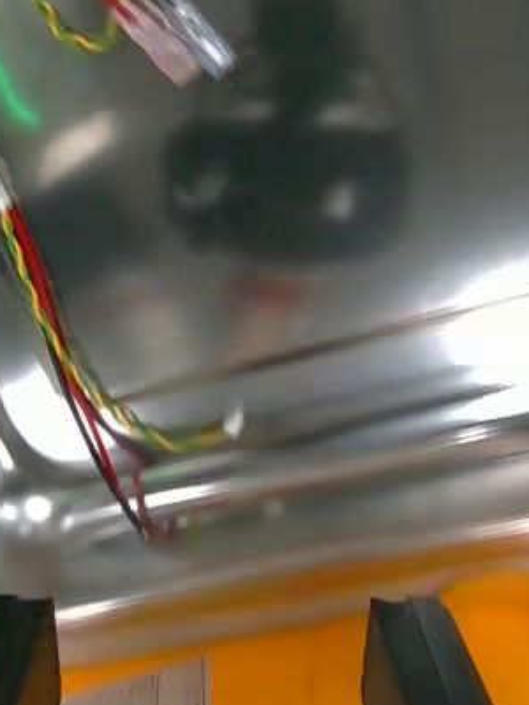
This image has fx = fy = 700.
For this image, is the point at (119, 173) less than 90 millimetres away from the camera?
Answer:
Nope
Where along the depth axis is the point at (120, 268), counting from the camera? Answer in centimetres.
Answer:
About 17.9 centimetres
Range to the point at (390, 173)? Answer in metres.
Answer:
About 0.165 metres
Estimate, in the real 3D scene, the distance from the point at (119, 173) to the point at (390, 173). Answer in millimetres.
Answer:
About 66 millimetres
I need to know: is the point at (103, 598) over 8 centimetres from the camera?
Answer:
Yep
